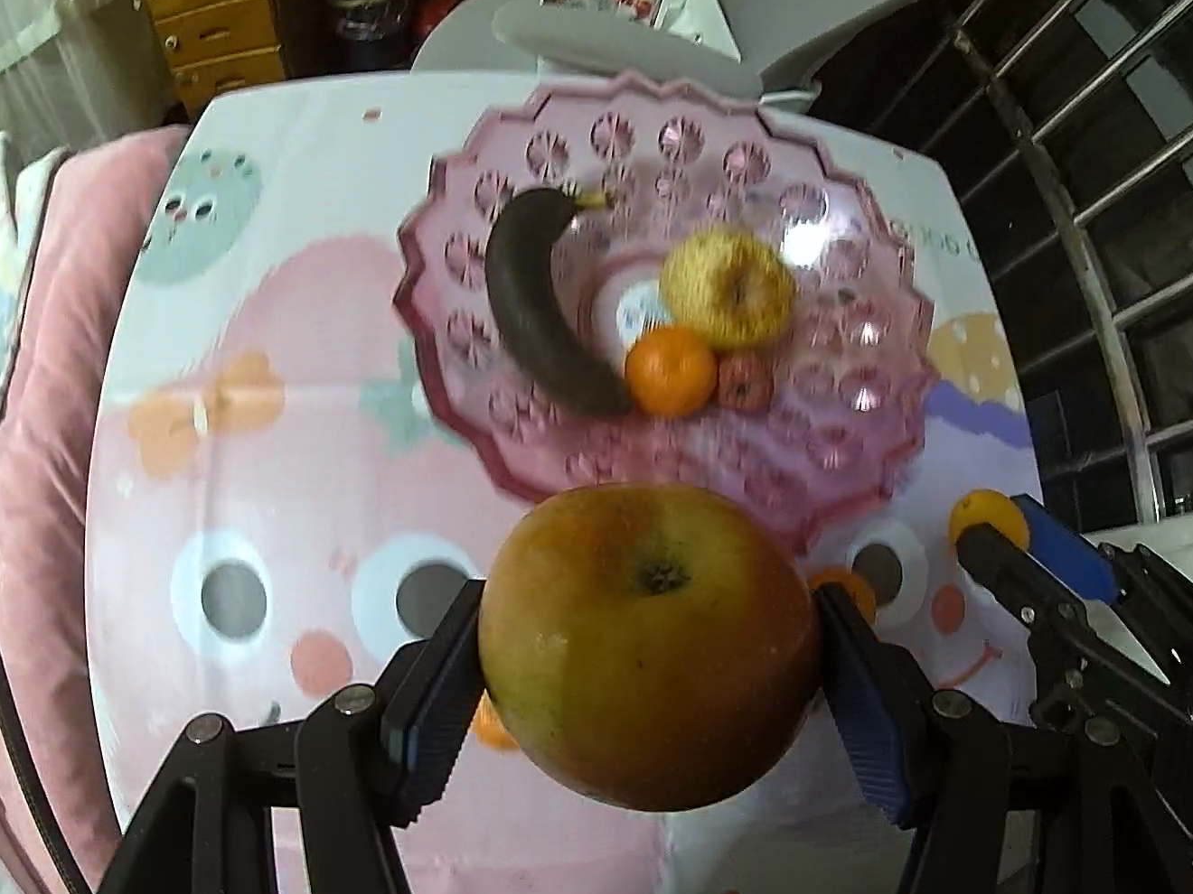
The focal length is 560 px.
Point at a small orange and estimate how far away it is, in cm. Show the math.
Position in the image: (672, 365)
Endpoints: (624, 371), (717, 371)
Size in pixels = 717 − 624 = 93 px
Physical size ≈ 4.6 cm
Distance = focal length × physical size ÷ size in pixels = 560 × 4.6 ÷ 93 = 27.7 cm
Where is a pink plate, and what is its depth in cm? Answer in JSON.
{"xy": [682, 157], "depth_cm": 30.9}
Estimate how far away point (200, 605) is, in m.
0.210
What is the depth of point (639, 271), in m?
0.319
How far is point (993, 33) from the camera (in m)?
0.449
